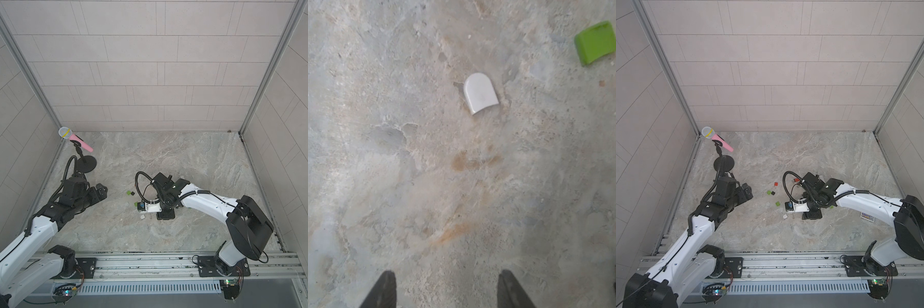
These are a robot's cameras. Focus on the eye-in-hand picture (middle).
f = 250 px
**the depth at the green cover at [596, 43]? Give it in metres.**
0.143

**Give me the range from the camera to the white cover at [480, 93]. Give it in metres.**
0.146

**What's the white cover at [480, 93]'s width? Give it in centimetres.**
1.8

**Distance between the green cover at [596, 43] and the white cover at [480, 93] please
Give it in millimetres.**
72

